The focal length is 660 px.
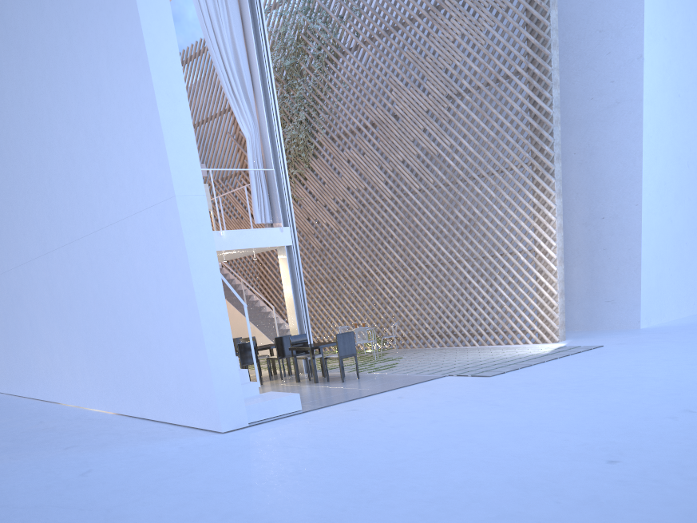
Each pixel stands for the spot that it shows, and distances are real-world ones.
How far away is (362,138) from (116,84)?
13.8 ft

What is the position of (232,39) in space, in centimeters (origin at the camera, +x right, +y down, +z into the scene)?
(-101, -181, 696)

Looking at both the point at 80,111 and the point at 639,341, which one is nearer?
the point at 80,111

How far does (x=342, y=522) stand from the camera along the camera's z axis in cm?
215

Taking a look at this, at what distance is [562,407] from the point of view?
362 cm

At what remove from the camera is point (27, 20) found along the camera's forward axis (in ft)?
18.4

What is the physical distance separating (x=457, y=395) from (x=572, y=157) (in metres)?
4.19

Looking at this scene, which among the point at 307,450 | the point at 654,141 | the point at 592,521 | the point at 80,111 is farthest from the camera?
the point at 654,141

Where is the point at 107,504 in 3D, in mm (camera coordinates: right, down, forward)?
(-1085, 1025, 2794)

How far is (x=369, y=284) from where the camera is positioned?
857 cm

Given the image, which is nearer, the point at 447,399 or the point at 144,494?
the point at 144,494

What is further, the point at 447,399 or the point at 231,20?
the point at 231,20

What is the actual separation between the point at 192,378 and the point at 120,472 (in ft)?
3.40

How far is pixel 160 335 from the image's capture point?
4.67 meters

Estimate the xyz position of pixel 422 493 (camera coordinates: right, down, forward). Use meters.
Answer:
(0.28, 0.83, 2.37)

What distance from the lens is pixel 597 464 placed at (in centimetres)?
247

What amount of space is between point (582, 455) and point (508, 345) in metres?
4.58

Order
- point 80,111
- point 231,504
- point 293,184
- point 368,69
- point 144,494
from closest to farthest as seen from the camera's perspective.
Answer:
point 231,504, point 144,494, point 80,111, point 368,69, point 293,184

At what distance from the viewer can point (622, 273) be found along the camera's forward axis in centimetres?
730

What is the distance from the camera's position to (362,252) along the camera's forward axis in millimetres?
8607

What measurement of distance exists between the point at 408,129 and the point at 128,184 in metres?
4.01

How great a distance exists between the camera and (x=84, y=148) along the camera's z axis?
5.18 metres

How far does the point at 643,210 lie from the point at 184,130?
487 cm
